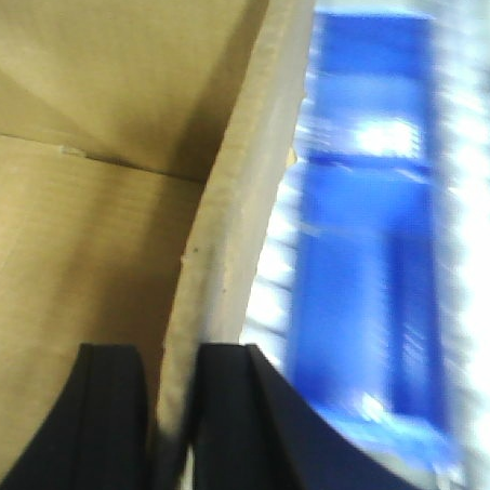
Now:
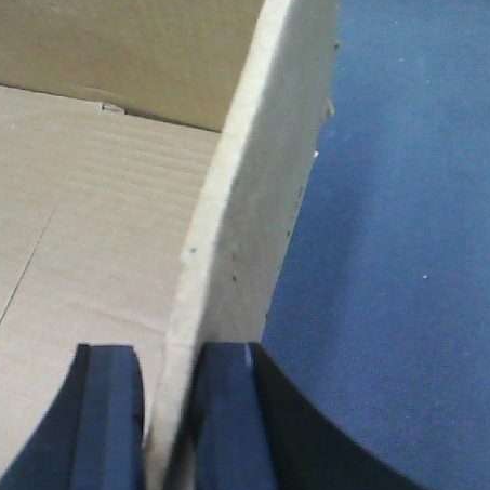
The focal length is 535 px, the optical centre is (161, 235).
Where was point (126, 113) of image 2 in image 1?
[86, 156]
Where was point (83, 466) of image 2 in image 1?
on the gripper
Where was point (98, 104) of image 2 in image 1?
[58, 147]
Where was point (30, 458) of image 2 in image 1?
on the gripper
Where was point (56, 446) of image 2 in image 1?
on the gripper
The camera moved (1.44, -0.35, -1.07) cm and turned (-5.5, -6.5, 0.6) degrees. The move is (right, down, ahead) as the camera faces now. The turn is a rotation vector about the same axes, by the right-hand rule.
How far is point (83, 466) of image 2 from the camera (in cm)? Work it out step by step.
Same point in image 1: it moves with the camera, so can't triangulate
Estimated depth ≈ 7.2 cm
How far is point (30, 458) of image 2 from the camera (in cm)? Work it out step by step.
Same point in image 1: it moves with the camera, so can't triangulate
Estimated depth ≈ 7.3 cm
